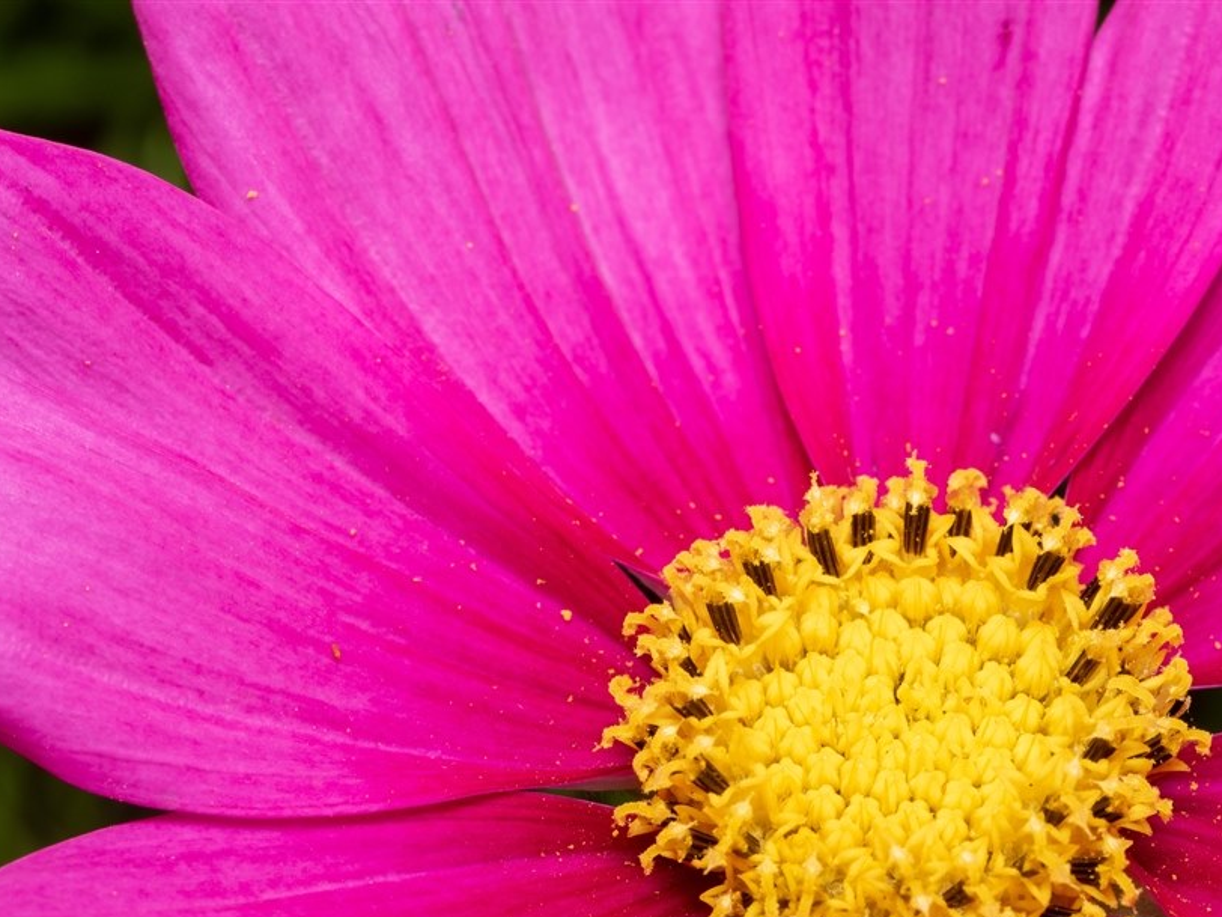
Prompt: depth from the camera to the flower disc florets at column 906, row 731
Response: Around 0.071m

